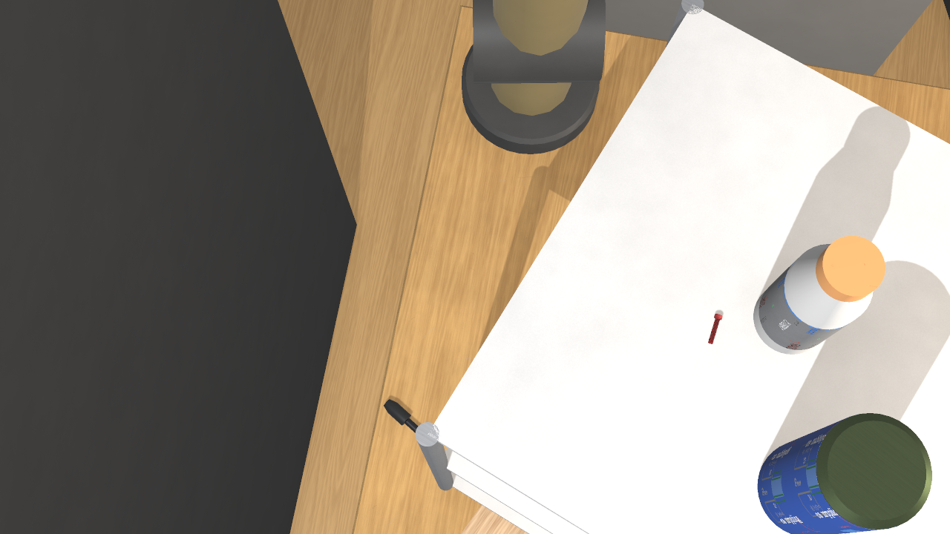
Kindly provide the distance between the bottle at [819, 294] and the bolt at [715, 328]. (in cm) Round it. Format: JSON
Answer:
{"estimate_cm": 11}
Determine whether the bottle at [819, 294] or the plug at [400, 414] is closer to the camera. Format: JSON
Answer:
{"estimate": "bottle"}
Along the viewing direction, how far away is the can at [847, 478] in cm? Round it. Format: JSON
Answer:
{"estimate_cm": 57}
